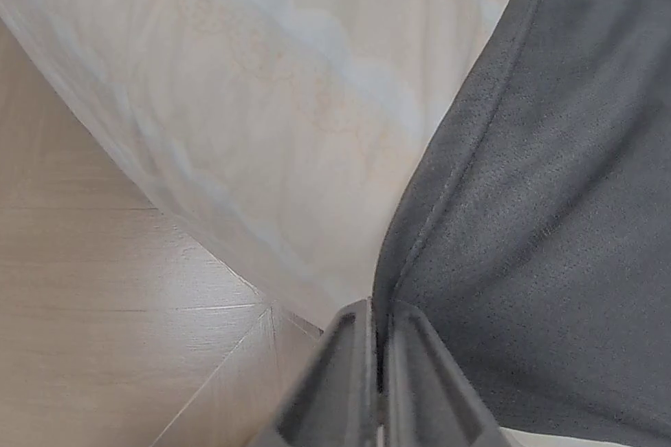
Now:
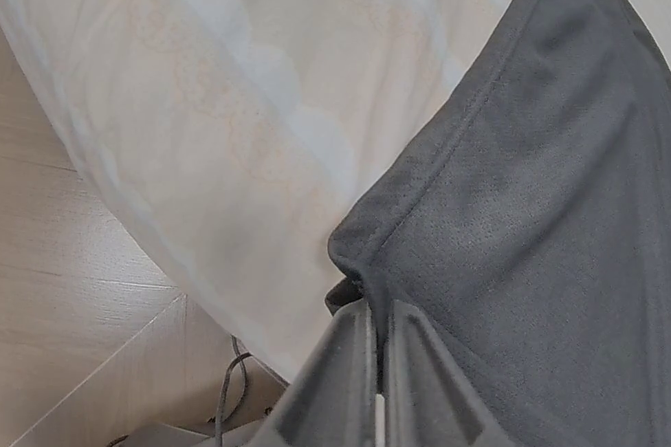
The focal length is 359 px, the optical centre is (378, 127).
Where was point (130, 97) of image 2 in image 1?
[192, 80]
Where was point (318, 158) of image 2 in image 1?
[381, 102]
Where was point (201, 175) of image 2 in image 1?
[272, 138]
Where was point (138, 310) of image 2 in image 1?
[226, 332]
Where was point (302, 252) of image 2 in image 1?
[383, 197]
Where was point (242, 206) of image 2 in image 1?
[316, 160]
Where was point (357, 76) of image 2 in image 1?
[402, 24]
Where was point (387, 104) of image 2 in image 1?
[436, 45]
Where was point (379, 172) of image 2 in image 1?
[442, 107]
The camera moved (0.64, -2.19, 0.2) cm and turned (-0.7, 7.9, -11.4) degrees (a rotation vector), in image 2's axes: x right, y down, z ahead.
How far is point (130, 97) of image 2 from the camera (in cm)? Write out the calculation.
Match in image 1: (192, 80)
Lens distortion: too large to triangulate
Depth by eye ≈ 10.4 cm
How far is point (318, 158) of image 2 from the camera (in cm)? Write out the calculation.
Match in image 1: (381, 102)
Lens distortion: small
With the camera's turn undone = (381, 102) rotated by (0.7, -7.9, 11.4) degrees = (337, 94)
Disparity in y = 94 − 158 = -64 px
Pixels from centre = 94 − 127 = -33 px
Depth = (focal length × move down − pixels from centre × move ahead) ÷ disparity = (359 × (-2.19) − (-33) × 0.2) ÷ (-64) = (-786.21 − (-6.6)) ÷ (-64) = -779.61 ÷ (-64) = 12.2 cm
